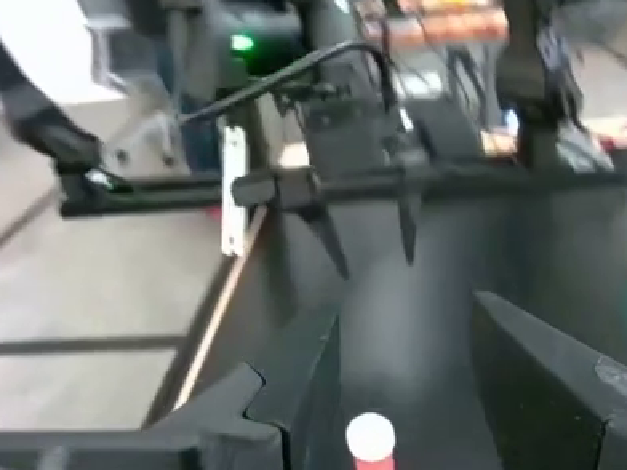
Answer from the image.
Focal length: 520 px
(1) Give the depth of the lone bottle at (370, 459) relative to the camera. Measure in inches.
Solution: Depth: 11.4 in.
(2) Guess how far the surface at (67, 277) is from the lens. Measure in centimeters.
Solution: Roughly 225.5 cm.
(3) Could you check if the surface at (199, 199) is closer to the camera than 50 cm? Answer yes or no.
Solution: No
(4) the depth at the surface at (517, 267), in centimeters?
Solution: The camera is 49.5 cm from the surface at (517, 267).
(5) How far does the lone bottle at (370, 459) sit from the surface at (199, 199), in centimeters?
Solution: I get 48.2 cm.
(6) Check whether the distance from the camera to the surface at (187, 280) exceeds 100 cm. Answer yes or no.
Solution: Yes
